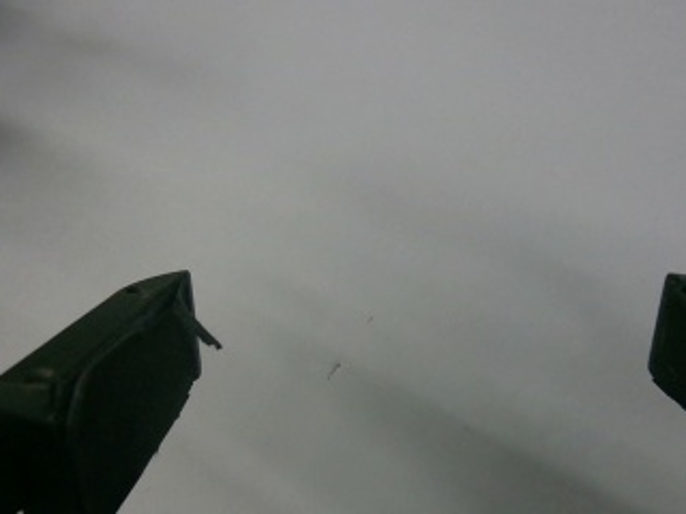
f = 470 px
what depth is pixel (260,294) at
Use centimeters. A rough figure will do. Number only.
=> 16
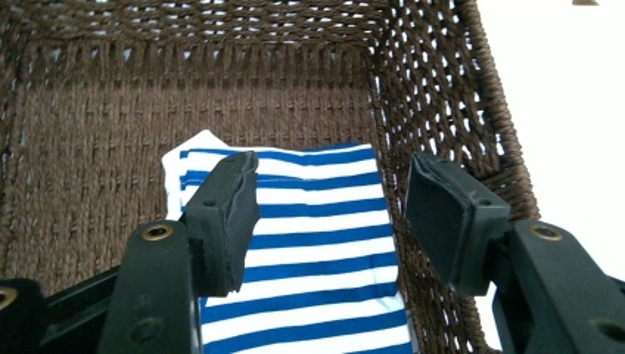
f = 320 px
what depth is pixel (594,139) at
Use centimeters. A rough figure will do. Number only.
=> 32
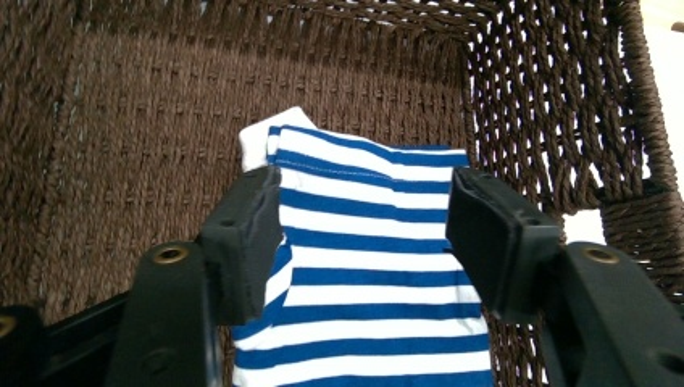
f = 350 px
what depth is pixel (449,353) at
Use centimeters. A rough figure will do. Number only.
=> 19
